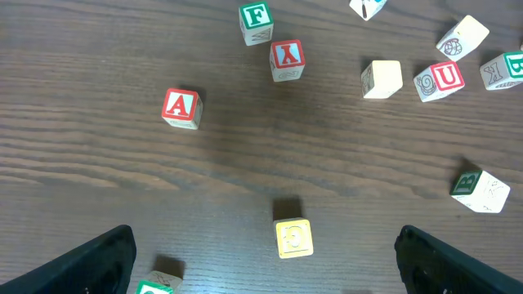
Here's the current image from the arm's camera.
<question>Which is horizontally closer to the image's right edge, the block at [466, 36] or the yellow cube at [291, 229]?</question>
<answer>The block</answer>
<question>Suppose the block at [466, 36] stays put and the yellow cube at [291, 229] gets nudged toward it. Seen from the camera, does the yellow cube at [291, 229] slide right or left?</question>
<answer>Right</answer>
